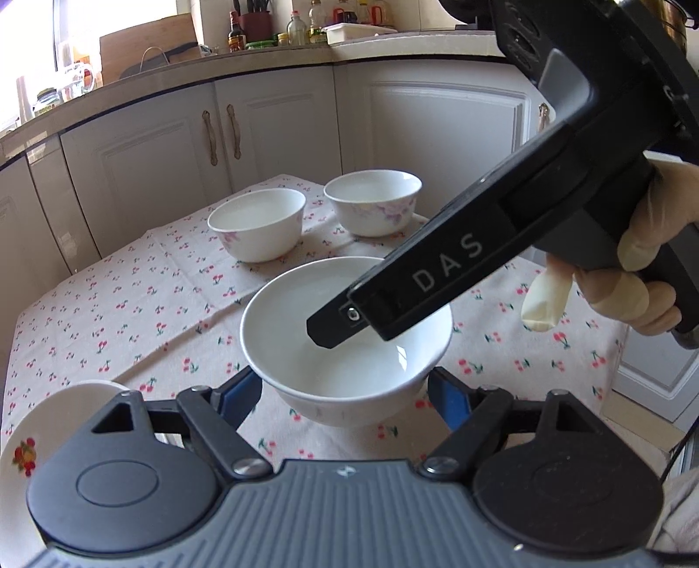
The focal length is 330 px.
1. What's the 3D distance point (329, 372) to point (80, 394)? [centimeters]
18 centimeters
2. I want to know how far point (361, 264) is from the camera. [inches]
8 inches
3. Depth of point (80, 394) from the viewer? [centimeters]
16 centimeters
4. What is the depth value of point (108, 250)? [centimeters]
60 centimeters
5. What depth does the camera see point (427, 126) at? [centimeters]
71 centimeters
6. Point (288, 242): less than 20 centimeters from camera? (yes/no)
No
